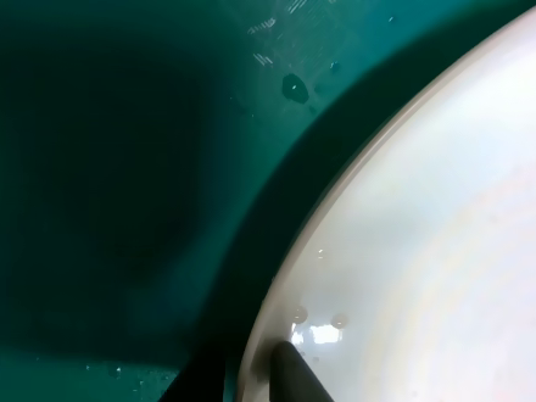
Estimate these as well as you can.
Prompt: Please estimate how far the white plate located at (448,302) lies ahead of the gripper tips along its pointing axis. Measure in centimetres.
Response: It's 0.6cm.

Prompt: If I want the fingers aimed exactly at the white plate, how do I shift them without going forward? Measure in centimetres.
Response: Correction is 5.0cm to the right and 1.2cm up.

